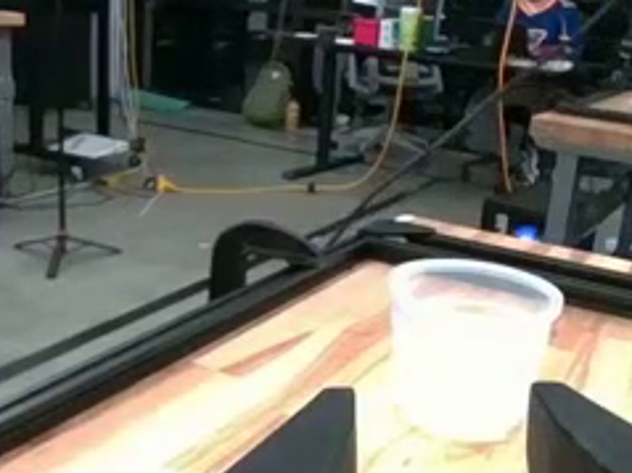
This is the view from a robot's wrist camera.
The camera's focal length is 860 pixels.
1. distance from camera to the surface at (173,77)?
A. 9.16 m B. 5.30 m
B. 5.30 m
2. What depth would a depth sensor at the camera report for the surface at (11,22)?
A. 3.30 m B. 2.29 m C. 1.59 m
A. 3.30 m
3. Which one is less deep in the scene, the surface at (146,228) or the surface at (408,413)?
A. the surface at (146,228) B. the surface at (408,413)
B. the surface at (408,413)
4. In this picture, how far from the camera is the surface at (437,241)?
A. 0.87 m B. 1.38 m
A. 0.87 m
